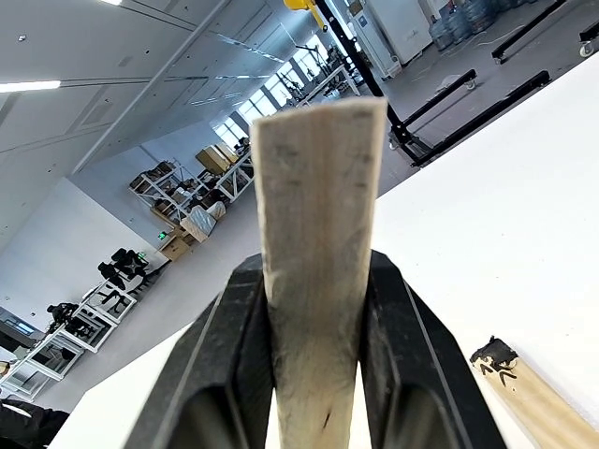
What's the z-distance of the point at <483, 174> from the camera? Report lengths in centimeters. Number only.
29.7
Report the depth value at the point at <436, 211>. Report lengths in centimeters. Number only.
30.5
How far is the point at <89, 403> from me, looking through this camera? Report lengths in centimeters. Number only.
58.7
